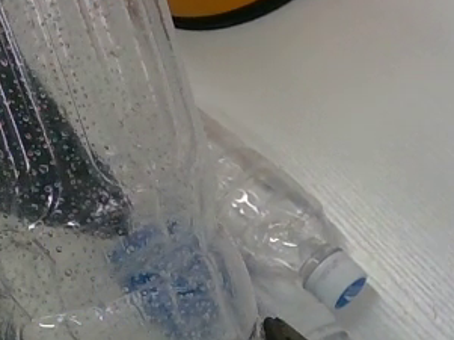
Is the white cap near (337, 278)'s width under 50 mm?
Yes.
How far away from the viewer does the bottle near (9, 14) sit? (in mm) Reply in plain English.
Measured from the camera, the bottle near (9, 14) is 110 mm away.
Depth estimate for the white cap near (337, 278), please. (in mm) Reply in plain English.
The distance between the lens and the white cap near (337, 278) is 338 mm.
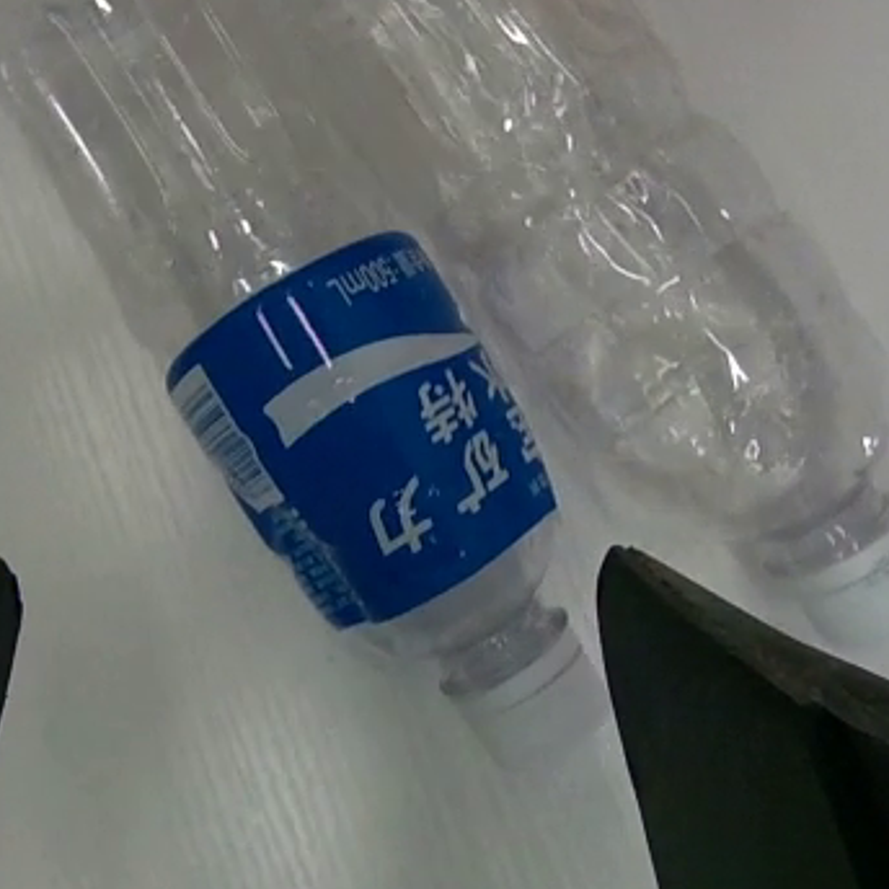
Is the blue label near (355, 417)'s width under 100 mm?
Yes.
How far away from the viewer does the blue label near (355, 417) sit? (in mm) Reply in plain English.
Measured from the camera, the blue label near (355, 417) is 193 mm away.
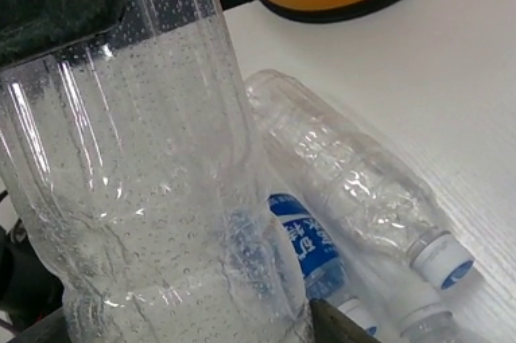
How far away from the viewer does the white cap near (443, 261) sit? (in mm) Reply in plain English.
Measured from the camera, the white cap near (443, 261) is 312 mm away.
